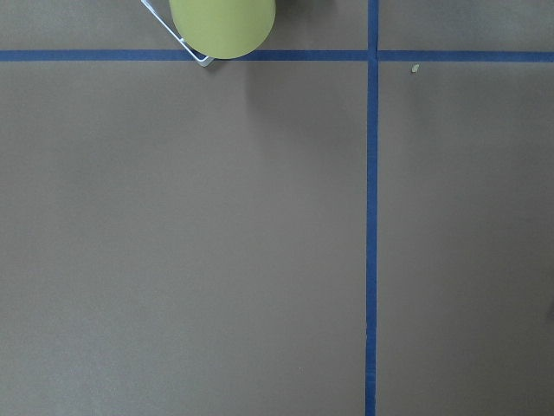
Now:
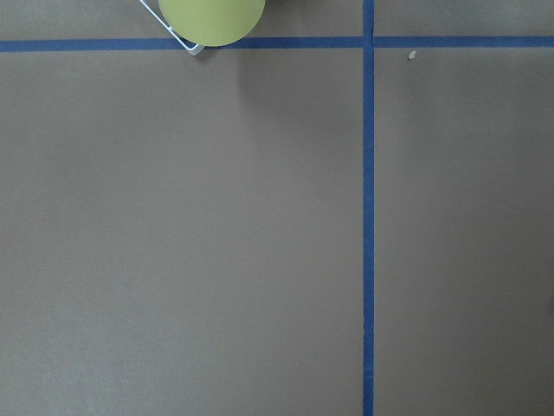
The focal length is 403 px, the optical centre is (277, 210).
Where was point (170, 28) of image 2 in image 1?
[181, 40]
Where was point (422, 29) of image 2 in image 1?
[425, 44]
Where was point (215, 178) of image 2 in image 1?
[222, 186]
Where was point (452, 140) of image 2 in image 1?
[453, 151]
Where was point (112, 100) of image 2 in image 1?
[124, 108]
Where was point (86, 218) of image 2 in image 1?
[96, 223]
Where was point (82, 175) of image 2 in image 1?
[93, 181]
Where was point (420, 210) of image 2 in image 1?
[422, 218]
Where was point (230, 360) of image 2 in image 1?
[235, 364]
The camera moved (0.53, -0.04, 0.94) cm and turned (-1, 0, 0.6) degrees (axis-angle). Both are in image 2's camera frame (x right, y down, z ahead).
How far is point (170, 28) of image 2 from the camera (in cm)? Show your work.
Same point in image 1: (181, 40)
Lens distortion: small
Corrected for the turn = (181, 40) rotated by (1, 0, -0.6) degrees = (178, 33)
Parallax in x = 178 - 170 = 8 px, too small to triangulate
Estimated depth ≈ 35.6 cm
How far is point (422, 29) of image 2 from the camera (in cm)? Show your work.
Same point in image 1: (425, 44)
Lens distortion: small
Corrected for the turn = (425, 44) rotated by (1, 0, -0.6) degrees = (424, 34)
Parallax in y = 34 - 29 = 5 px, too small to triangulate
Estimated depth ≈ 36.3 cm
